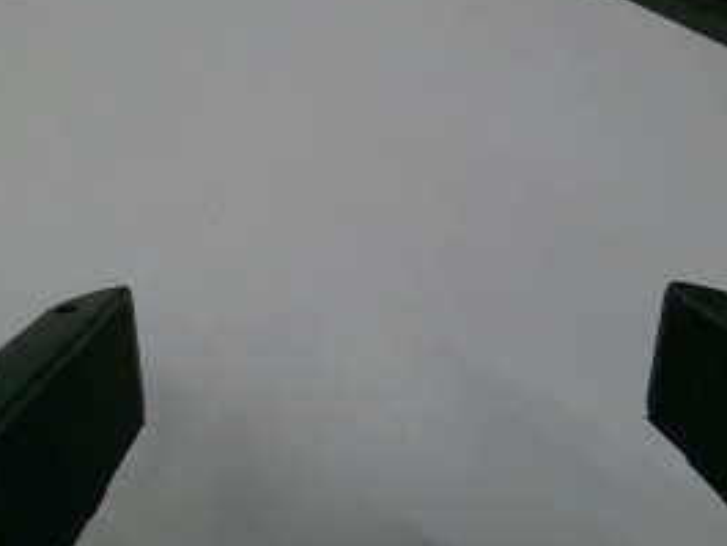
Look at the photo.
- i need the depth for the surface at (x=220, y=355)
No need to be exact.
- Close to 0.15 metres.
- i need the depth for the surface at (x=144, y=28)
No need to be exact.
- Close to 0.23 metres.
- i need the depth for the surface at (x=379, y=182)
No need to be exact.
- Close to 0.21 metres.
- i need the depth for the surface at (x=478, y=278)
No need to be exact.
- Close to 0.19 metres.
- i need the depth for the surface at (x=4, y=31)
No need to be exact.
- Close to 0.21 metres.
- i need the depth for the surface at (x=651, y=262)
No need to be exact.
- Close to 0.22 metres.
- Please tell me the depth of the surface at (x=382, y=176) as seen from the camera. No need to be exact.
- Roughly 0.21 metres from the viewpoint.
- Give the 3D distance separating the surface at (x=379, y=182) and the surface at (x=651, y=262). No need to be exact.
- 0.10 metres or so.
